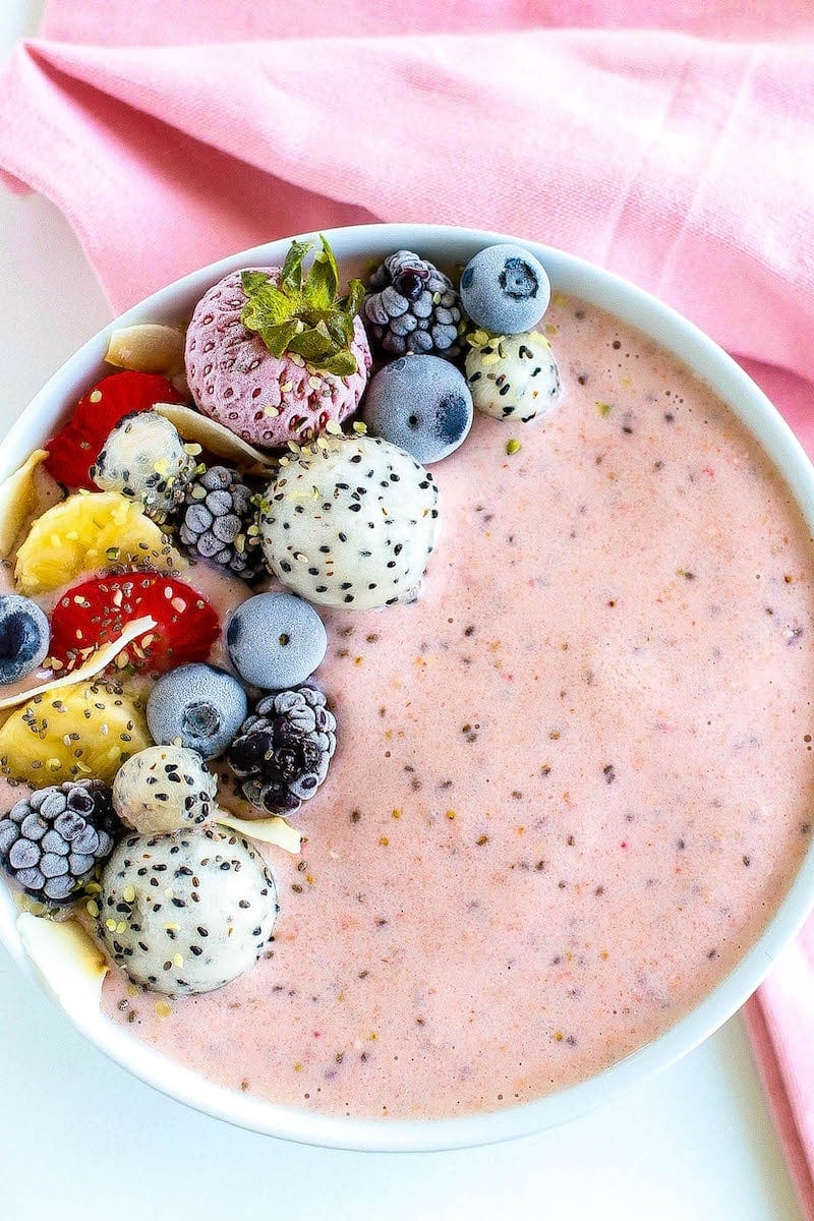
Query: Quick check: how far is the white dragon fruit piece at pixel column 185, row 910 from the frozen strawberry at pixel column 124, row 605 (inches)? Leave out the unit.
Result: 1.9
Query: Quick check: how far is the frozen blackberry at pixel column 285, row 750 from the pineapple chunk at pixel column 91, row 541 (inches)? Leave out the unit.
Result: 1.8
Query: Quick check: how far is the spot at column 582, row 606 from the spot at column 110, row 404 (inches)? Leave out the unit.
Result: 3.3
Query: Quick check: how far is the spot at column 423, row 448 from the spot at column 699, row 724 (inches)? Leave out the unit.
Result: 2.6
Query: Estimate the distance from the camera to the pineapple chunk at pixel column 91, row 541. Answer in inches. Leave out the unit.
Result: 11.5
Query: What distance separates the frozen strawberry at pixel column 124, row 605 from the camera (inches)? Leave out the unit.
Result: 11.4
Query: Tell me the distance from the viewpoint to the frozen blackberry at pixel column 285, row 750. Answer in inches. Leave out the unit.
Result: 11.2
